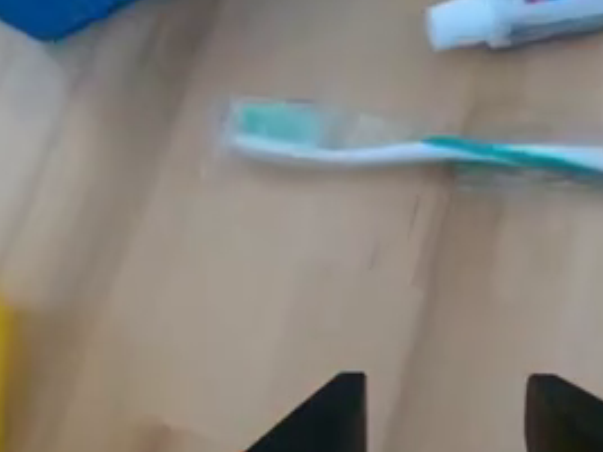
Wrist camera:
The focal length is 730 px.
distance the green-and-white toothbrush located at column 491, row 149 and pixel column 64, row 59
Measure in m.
A straight line from the green-and-white toothbrush located at column 491, row 149 to pixel column 64, row 59 would be 0.185 metres long.
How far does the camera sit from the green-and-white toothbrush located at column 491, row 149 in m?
The estimated depth of the green-and-white toothbrush located at column 491, row 149 from the camera is 0.242 metres.
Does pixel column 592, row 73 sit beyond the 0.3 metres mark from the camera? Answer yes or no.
No
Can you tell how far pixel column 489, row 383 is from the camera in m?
Measured from the camera, pixel column 489, row 383 is 0.221 metres away.
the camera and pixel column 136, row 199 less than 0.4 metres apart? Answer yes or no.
Yes
